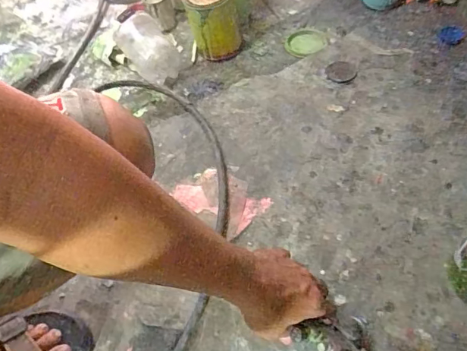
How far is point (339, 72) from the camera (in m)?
0.834
